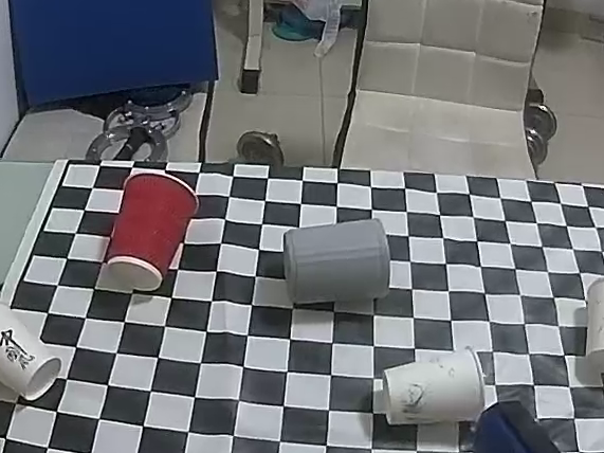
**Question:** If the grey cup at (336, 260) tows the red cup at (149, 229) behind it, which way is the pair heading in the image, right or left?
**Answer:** Right.

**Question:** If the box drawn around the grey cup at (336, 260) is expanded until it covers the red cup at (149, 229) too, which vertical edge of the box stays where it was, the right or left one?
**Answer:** Right.

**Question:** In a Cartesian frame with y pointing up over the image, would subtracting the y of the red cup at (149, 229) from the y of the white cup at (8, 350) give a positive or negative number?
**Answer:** Negative.

